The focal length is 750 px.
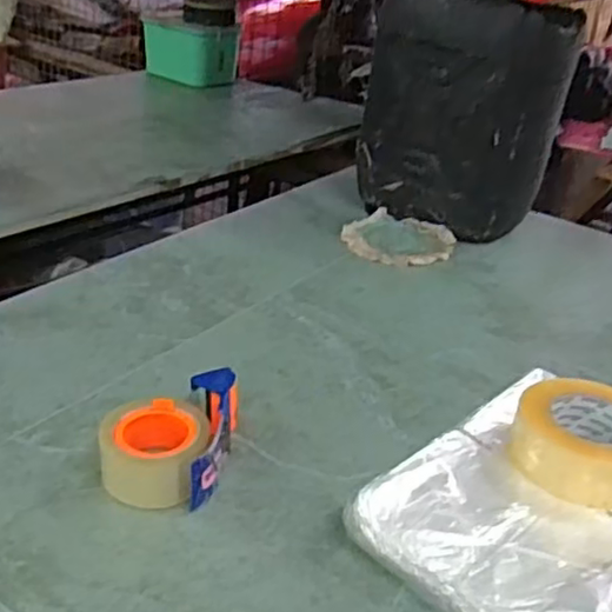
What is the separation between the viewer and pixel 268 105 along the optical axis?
2570mm

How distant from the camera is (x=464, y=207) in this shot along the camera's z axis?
1.218 m

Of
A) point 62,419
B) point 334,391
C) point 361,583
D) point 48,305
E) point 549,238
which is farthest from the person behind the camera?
point 549,238

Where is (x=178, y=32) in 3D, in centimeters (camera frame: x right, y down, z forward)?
(-46.9, -100.2, 275.7)

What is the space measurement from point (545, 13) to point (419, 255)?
389 mm

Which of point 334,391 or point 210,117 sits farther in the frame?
point 210,117

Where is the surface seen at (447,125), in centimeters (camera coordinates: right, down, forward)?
(22.0, -28.0, 117.9)

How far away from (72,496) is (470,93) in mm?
822

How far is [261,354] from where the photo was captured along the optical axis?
89.6 cm

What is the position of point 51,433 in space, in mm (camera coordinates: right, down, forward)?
(-254, 127, 732)

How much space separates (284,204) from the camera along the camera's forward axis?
4.416 ft

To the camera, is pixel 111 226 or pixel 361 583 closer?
pixel 361 583

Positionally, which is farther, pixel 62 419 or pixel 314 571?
pixel 62 419

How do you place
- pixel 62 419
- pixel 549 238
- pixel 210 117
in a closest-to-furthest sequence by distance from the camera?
pixel 62 419 < pixel 549 238 < pixel 210 117

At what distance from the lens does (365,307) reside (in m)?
1.009

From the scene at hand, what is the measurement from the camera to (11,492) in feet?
2.151

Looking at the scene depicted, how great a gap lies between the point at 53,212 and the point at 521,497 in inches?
47.44

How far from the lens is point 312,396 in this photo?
83.6cm

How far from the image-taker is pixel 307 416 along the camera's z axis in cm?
80.6

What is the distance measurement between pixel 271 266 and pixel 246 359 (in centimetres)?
27.2

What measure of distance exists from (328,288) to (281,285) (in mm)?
68

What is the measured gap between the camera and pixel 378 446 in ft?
2.478

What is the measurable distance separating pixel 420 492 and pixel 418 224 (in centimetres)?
69.4
